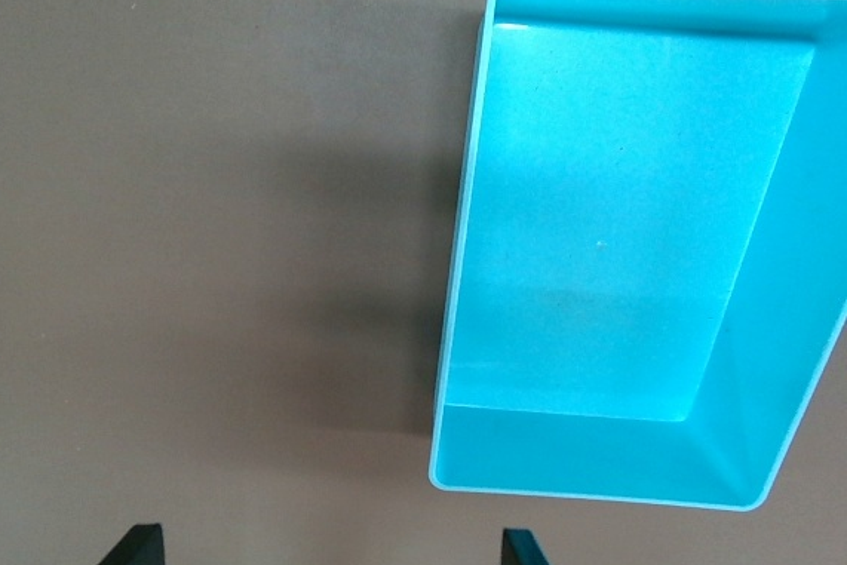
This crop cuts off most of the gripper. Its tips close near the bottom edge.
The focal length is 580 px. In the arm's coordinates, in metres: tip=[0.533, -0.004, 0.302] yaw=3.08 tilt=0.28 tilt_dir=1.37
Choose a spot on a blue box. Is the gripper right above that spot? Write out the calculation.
Blue box: pixel (647, 286)
Going straight down, the gripper lands at: (373, 258)
Error right in the picture ≈ 0.217 m
Error up in the picture ≈ -0.023 m
Picture right, in the arm's axes = (cos(yaw), sin(yaw)) = (cos(3.08), sin(3.08)) = (-0.998, 0.062)
Picture up, in the arm's axes = (-sin(yaw), cos(yaw)) = (-0.062, -0.998)
Move = error right × picture right + error up × picture up = 0.217 × (-0.998, 0.062) + (-0.023) × (-0.062, -0.998) = (-0.215, 0.036) m
New position = tip + move = (0.533, -0.004) + (-0.215, 0.036) = (0.318, 0.032) m
Length of the move = √((-0.215)² + 0.036²) = 0.218 m
Lined up (within 0.02 m)? 0.218 ≥ 0.02, so no
